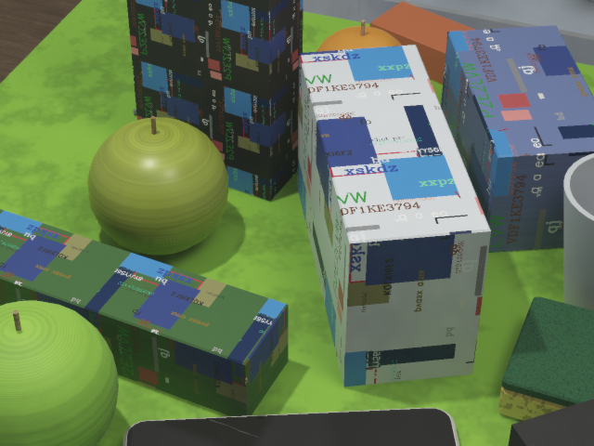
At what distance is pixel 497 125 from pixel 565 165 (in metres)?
0.043

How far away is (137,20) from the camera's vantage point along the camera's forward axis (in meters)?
0.729

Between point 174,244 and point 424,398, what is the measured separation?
159 mm

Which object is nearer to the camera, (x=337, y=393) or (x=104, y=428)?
(x=104, y=428)

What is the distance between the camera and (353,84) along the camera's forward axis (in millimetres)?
687

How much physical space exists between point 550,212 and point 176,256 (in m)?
0.209

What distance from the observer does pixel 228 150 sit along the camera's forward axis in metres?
0.753

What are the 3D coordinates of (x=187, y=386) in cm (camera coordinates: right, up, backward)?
(-5.3, -7.9, -63.1)

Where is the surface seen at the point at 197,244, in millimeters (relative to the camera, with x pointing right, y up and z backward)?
(-56, -12, -731)

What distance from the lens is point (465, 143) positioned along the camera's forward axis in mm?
756

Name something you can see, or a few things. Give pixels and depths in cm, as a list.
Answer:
- box [517,127]: 70.4 cm

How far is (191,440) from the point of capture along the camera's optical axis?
60.8 centimetres

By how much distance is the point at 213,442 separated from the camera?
1.992 ft

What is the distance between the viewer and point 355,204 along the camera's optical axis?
60.7 centimetres

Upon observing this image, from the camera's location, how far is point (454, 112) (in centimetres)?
78.0
